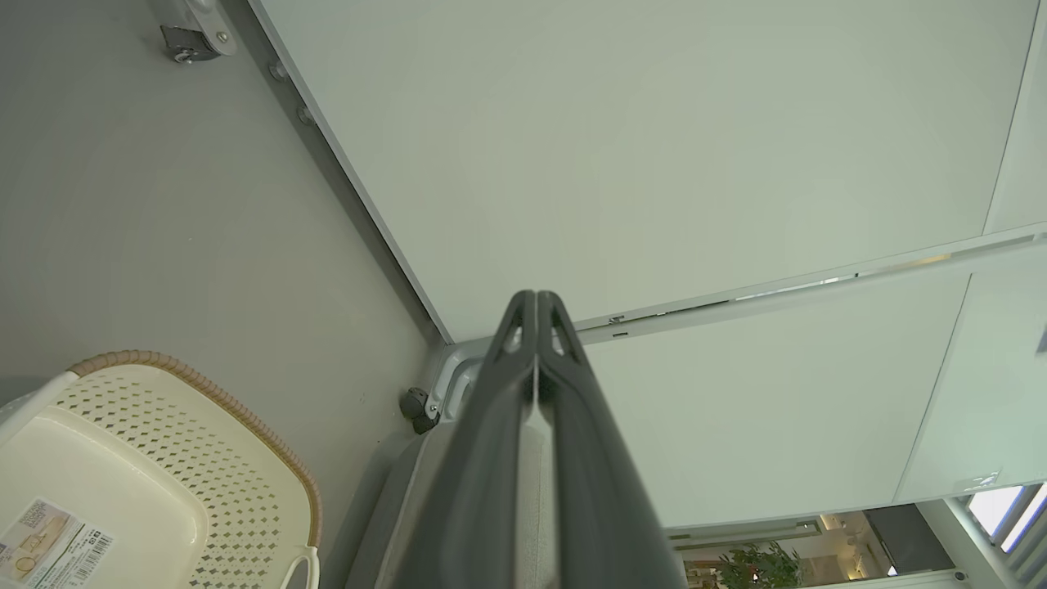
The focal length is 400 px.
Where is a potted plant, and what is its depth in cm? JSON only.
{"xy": [757, 564], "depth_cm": 409.9}
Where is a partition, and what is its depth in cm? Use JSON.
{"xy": [654, 163], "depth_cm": 71.3}
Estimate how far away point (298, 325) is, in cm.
66.1
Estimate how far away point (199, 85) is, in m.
0.574
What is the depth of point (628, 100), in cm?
65.6
